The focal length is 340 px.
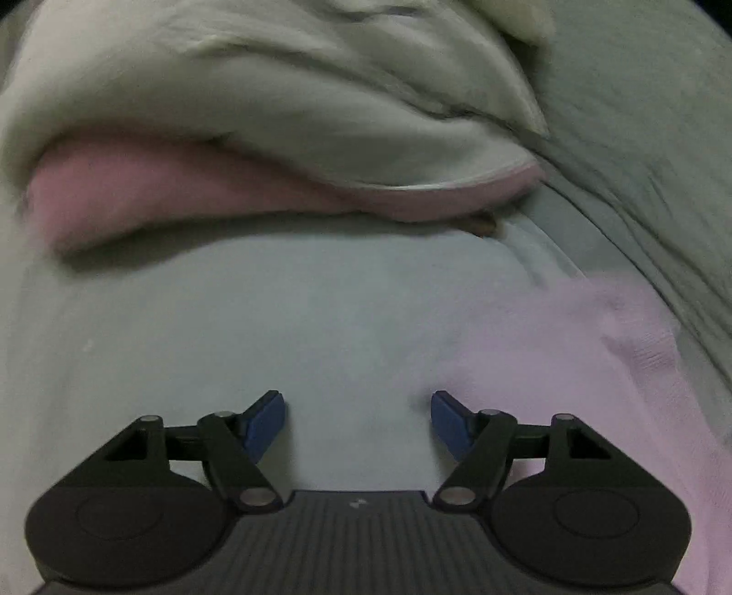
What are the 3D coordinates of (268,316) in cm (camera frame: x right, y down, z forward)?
(-5.5, 0.0, 20.1)

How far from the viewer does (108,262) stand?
0.594ft

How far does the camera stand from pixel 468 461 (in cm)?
7.3

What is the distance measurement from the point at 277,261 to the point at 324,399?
0.11m

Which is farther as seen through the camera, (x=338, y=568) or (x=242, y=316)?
(x=242, y=316)

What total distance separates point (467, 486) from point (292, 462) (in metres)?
0.11

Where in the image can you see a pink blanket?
(137, 192)

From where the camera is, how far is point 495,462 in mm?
72

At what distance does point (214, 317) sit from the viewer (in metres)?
0.19

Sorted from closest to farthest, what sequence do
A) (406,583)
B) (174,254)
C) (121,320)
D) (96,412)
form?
(406,583), (96,412), (121,320), (174,254)

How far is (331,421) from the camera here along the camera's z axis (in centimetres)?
17.0

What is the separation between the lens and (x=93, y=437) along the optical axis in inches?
4.63

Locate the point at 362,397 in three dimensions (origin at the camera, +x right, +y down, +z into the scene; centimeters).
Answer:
(0.1, 4.4, 18.5)

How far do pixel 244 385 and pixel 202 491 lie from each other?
0.11m

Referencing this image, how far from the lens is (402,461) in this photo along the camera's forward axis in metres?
0.17

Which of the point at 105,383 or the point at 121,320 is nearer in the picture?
the point at 105,383

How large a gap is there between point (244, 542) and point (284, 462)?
0.349 ft

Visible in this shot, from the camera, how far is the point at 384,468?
160mm
